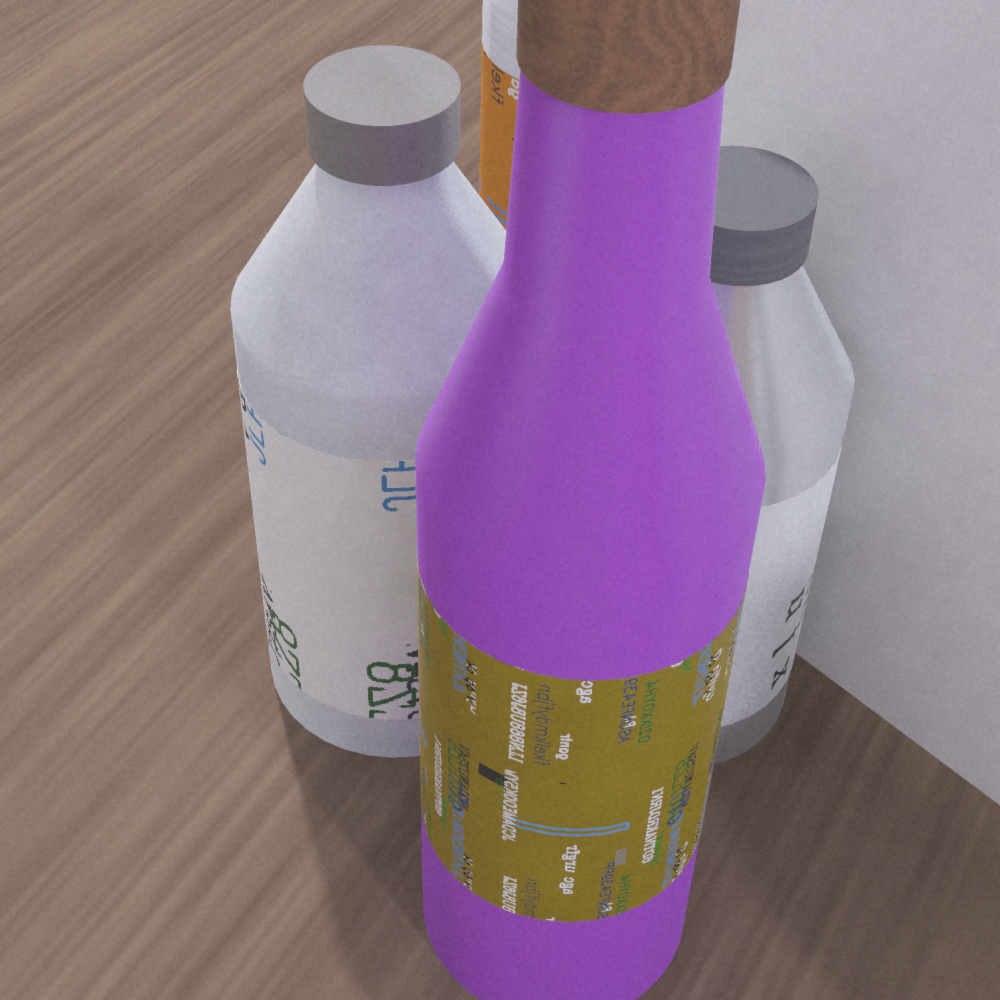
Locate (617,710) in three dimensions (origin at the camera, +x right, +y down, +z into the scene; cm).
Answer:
(2.0, 3.6, 28.3)

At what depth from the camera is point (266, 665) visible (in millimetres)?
427

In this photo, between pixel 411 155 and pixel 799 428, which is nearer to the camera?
pixel 411 155

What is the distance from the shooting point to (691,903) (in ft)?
1.243

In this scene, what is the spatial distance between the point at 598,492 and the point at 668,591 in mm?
23

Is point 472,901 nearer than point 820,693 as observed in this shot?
Yes

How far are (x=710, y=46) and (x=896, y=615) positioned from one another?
8.32 inches

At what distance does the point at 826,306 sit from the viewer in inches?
14.40

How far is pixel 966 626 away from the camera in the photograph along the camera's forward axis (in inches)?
14.96

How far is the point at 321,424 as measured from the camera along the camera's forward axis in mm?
334

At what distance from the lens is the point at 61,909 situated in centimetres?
37.4

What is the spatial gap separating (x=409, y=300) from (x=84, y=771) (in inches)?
6.14

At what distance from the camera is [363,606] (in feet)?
1.210

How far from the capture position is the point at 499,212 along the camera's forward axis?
18.85 inches

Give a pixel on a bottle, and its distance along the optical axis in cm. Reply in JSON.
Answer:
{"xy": [586, 521], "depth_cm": 25.6}

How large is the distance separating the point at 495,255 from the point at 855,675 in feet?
0.513

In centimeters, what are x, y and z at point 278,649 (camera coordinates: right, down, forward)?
(-5.4, 3.6, 40.2)

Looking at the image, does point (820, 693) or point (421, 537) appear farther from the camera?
point (820, 693)
